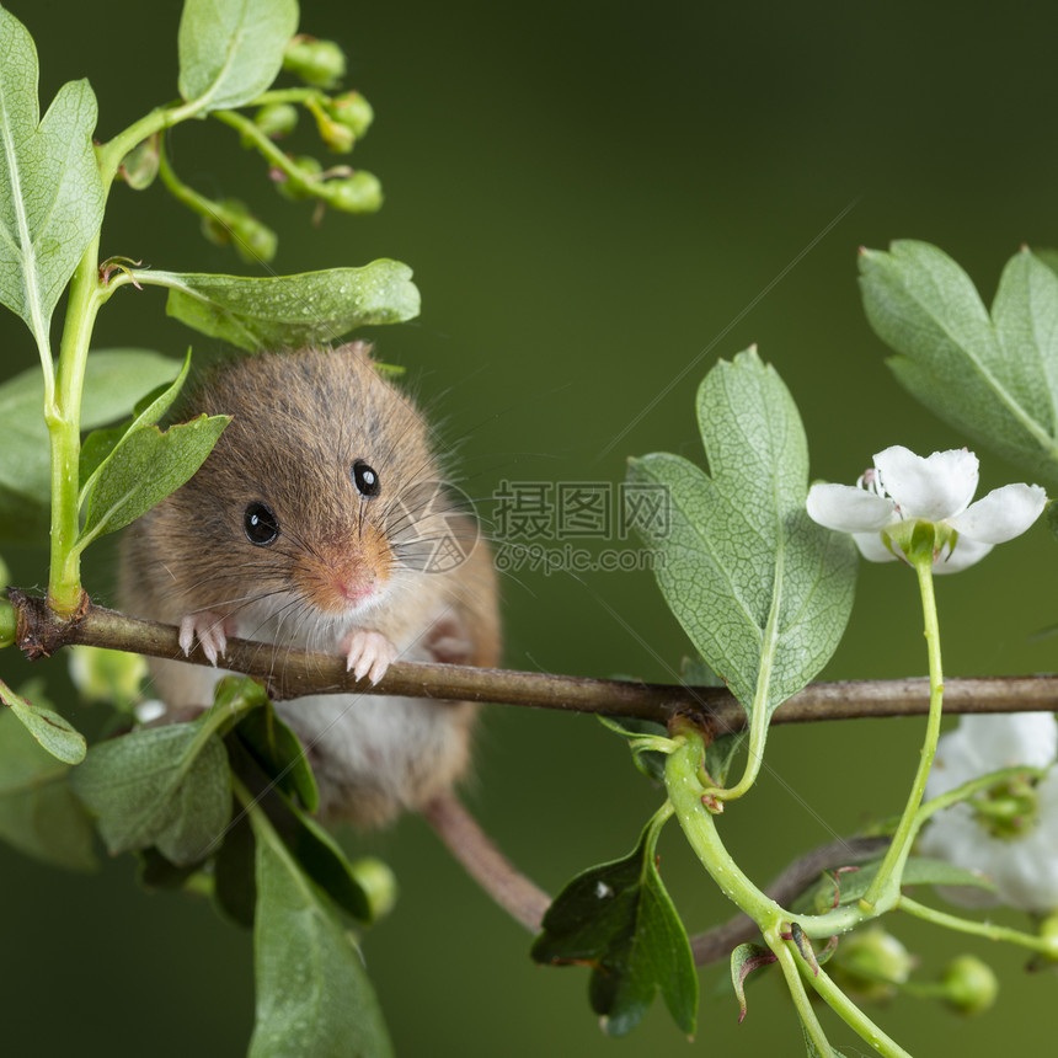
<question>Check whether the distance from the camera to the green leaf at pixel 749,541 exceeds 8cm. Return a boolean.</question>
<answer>True</answer>
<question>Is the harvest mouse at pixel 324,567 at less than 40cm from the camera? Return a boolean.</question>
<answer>True</answer>
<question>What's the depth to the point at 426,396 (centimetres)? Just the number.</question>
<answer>18.5</answer>
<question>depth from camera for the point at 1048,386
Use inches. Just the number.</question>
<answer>6.2</answer>
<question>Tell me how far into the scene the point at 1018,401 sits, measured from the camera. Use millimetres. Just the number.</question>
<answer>157</answer>
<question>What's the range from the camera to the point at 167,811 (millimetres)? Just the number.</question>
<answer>158</answer>
